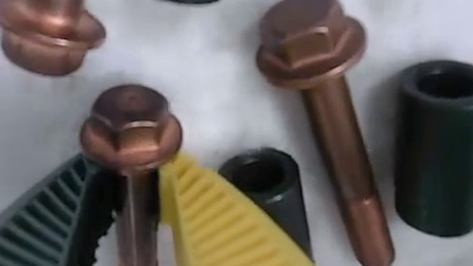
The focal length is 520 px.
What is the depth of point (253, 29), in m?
0.112
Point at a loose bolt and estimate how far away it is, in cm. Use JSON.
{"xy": [318, 98], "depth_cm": 10.7}
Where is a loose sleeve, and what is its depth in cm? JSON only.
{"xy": [445, 146], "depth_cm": 10.6}
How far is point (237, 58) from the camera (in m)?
0.115
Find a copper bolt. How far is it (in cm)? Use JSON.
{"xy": [130, 125], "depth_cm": 10.2}
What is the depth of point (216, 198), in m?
0.101
